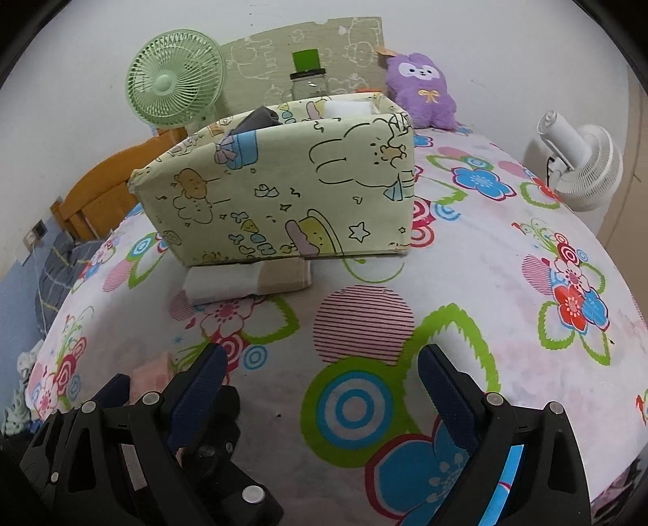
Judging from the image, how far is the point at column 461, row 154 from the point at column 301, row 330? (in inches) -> Around 13.3 inches, point to point.
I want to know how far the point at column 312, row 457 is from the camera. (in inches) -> The point at column 312, row 457 sits about 3.7 inches away.
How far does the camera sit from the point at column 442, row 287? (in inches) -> I'd say 5.8 inches.
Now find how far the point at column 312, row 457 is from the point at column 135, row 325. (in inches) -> About 7.0 inches apart.
